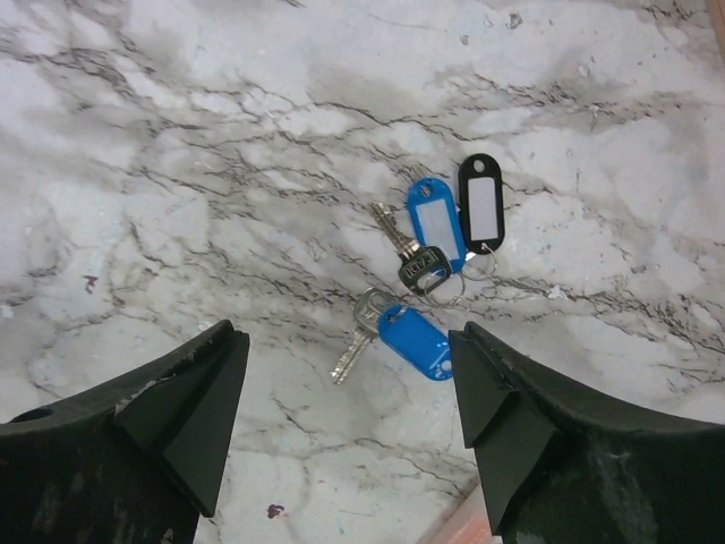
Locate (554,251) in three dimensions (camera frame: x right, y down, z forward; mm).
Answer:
(95, -12, 222)

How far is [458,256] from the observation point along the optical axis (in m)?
0.215

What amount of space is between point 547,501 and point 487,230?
0.158m

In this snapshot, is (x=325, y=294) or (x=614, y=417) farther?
(x=325, y=294)

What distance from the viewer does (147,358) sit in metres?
0.226

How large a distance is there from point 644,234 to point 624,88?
0.236 feet

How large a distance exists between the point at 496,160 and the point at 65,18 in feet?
0.710

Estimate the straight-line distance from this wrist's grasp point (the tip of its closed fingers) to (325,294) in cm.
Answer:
7.6

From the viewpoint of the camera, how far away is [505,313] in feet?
0.740

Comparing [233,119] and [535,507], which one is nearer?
[535,507]

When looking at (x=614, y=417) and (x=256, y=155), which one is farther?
(x=256, y=155)

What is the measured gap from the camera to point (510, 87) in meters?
0.214

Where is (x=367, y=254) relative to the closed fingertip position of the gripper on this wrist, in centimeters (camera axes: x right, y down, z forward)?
(0.7, -3.0, 7.2)

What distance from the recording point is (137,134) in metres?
0.214

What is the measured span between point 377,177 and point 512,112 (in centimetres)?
7.3

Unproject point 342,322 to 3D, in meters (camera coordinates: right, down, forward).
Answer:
(-0.012, 0.024, 0.225)

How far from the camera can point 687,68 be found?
214 mm

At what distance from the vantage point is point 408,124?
215mm

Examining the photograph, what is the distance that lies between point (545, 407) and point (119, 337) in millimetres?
215

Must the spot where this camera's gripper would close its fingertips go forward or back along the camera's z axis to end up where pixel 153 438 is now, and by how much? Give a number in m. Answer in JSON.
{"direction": "back", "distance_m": 0.062}

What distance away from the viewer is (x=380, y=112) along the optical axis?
0.703ft

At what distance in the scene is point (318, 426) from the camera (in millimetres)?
231

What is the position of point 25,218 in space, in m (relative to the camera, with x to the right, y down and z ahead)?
(-0.169, -0.028, 0.217)

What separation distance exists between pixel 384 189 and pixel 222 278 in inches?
3.61

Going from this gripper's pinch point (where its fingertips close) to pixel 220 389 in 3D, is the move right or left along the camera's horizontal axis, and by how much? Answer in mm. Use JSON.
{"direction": "left", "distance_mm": 35}
